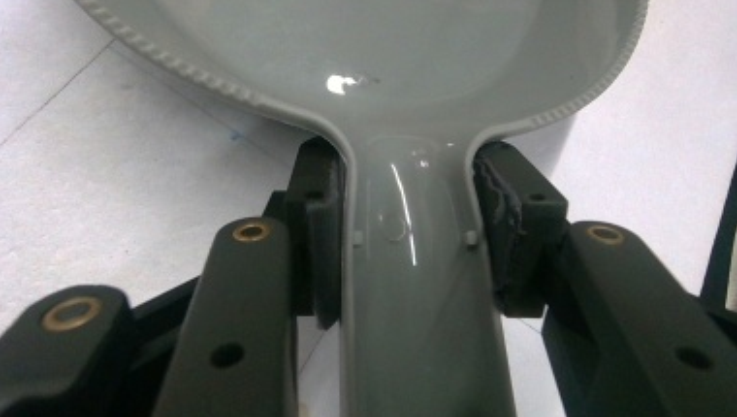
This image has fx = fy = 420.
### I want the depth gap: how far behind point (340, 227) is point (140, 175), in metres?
approximately 0.03 m

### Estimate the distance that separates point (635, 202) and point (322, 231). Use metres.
approximately 0.12 m

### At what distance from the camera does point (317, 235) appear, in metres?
approximately 0.08 m

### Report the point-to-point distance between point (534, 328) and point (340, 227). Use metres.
approximately 0.08 m

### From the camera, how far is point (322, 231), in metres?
approximately 0.08 m

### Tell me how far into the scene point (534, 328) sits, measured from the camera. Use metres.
approximately 0.13 m

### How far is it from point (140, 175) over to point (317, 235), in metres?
approximately 0.06 m

